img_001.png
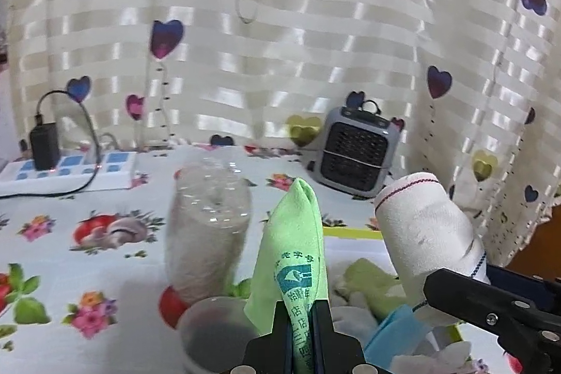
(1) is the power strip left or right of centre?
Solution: Left
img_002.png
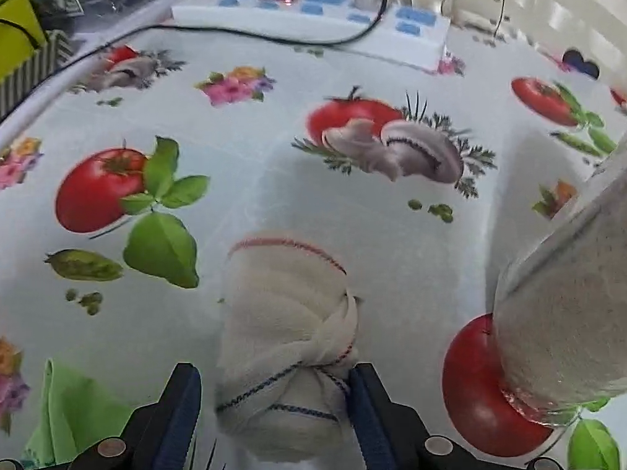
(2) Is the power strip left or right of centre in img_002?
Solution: Right
